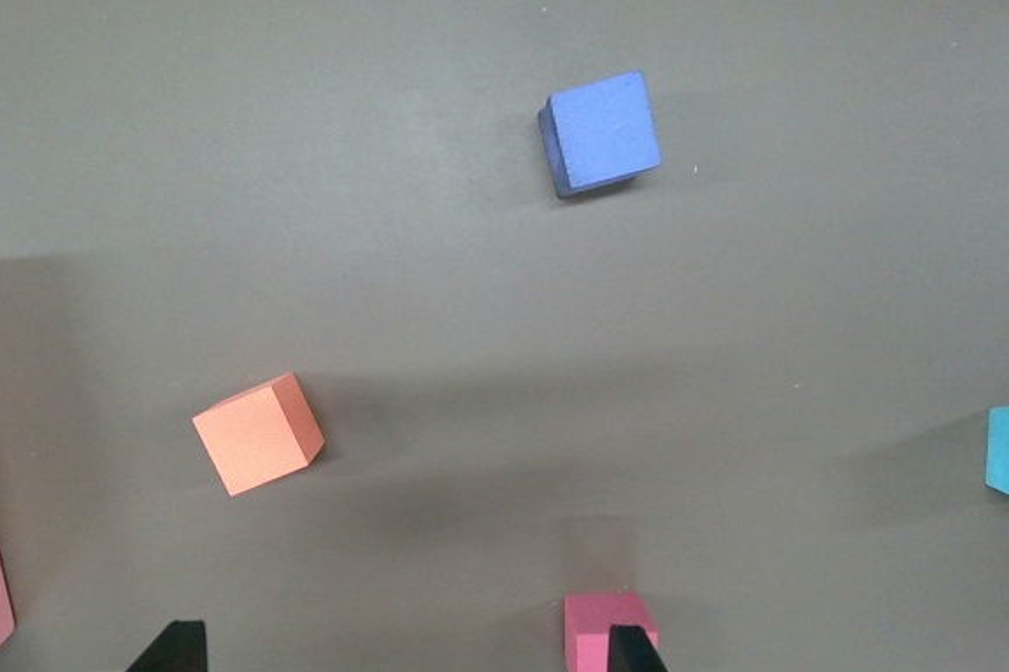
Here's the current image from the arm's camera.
1. Judging by the image, how wide do you think the block @ (262, 436) is? Reply in plain English.
Just about 0.077 m.
